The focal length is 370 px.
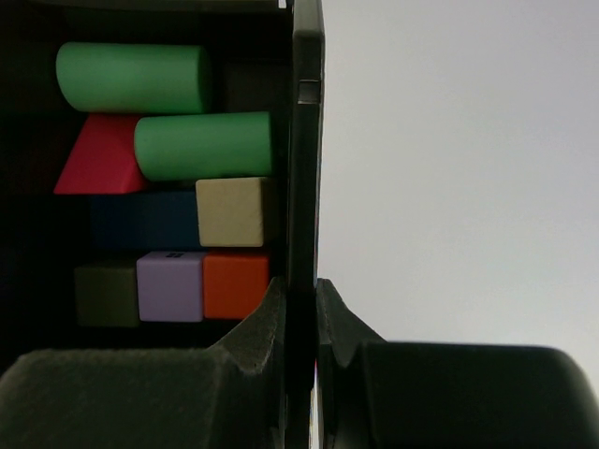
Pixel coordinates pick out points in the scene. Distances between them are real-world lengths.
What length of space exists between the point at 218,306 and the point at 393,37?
0.390 meters

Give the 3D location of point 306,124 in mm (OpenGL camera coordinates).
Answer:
(0, 28, -99)

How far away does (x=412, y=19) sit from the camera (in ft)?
1.342

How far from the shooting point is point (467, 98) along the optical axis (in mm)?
419

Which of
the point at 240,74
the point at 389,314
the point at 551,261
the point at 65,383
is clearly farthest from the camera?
the point at 389,314

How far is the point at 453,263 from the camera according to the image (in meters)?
0.451

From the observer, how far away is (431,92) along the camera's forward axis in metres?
0.430

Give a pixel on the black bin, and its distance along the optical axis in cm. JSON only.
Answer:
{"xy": [304, 140], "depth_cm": 10.0}

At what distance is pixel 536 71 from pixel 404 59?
0.461 ft

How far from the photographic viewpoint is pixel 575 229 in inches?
15.73

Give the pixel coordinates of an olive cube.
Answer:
(106, 295)

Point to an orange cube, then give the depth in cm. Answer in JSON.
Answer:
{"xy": [236, 283], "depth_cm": 16.8}

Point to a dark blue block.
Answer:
(145,220)

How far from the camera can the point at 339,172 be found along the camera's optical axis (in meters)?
0.478

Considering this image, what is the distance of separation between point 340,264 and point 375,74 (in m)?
0.243

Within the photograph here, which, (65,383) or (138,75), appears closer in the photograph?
(65,383)

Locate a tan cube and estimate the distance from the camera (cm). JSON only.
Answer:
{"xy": [231, 211], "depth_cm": 16.2}

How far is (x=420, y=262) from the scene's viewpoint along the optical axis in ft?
1.531

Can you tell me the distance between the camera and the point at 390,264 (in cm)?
47.8

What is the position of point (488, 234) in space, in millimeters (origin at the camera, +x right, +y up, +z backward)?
(213, -5, -430)

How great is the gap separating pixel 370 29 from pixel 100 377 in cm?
47.4

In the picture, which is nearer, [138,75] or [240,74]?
[138,75]

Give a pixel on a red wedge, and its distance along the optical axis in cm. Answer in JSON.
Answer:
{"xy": [98, 159], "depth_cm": 16.1}
